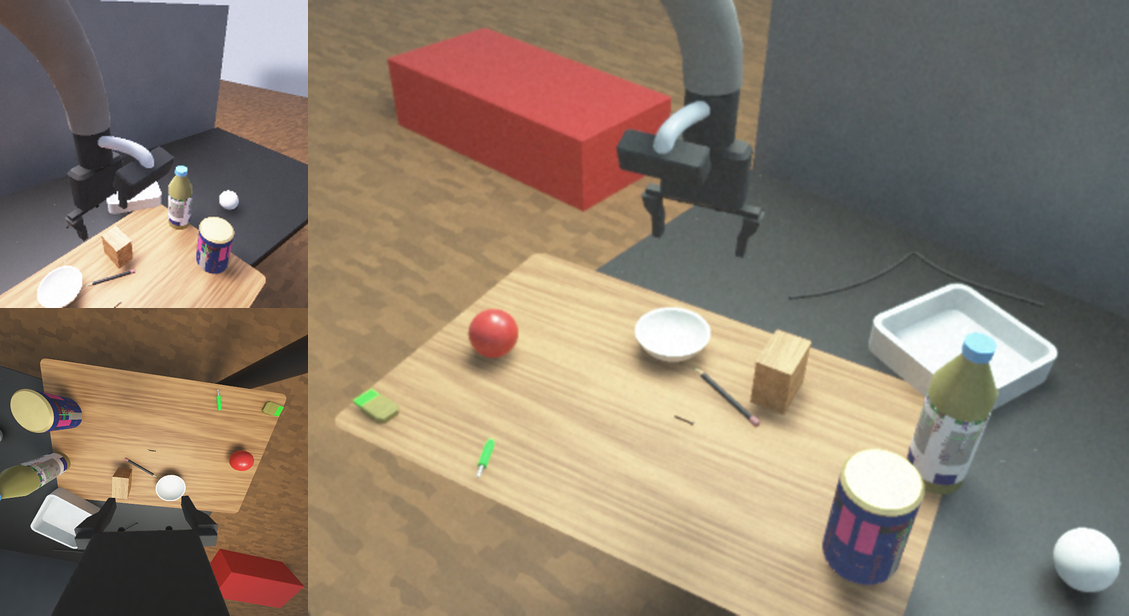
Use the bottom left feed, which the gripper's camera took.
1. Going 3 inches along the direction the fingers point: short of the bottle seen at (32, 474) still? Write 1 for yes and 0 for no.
1
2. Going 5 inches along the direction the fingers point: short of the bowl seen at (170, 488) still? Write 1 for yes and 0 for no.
1
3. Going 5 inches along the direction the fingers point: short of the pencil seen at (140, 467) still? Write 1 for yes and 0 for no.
1
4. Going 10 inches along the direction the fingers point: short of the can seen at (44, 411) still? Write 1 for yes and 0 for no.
0
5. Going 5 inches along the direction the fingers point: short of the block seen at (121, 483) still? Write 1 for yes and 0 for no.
1
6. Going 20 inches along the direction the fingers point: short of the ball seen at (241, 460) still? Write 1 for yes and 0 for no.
0
